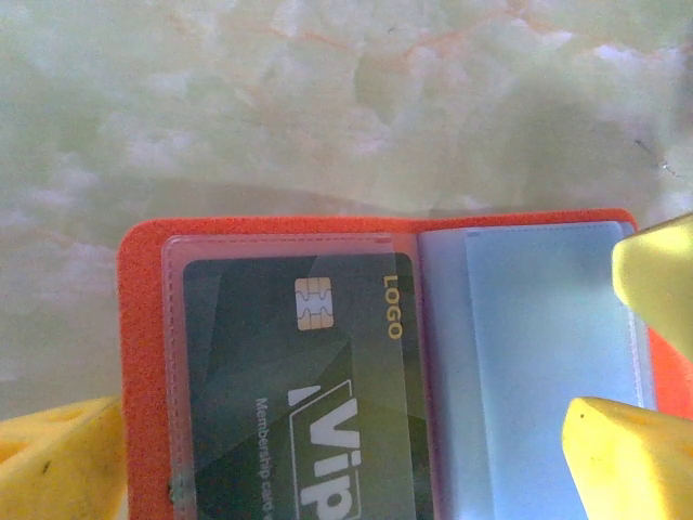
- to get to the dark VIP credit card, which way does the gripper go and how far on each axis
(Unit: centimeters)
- left: 0.9 cm, down: 0.0 cm, back: 0.5 cm
